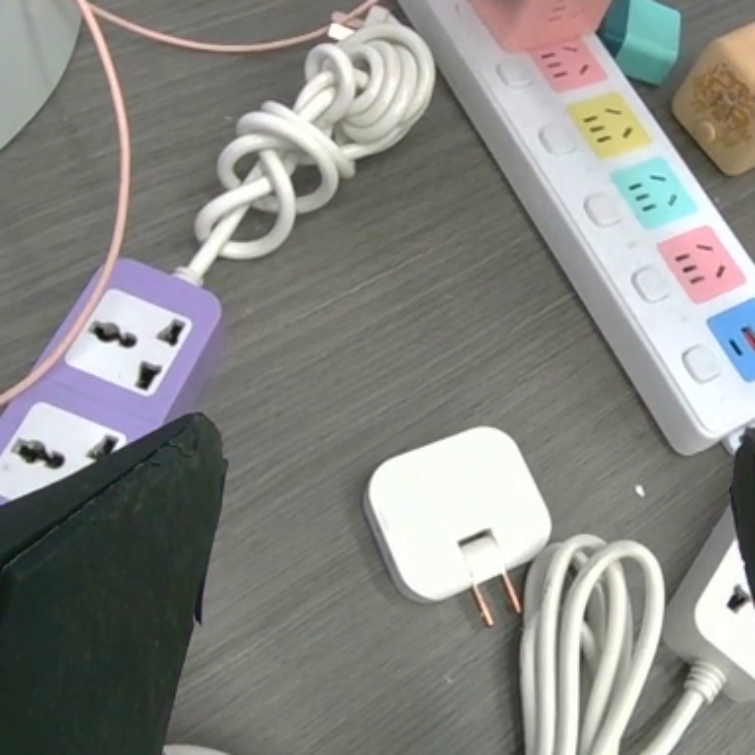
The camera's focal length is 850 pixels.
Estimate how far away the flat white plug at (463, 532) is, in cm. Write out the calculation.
Actual size ~ 6.7 cm
Endpoints: (383, 563), (543, 502)
Size in the image = sqrt((543 - 383)**2 + (563 - 502)**2) = 171 px
Depth = focal length * actual size / size in the image = 850 * 6.7 / 171 = 33.3 cm
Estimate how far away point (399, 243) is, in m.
0.39
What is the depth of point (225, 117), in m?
0.40
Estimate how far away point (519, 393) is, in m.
0.38
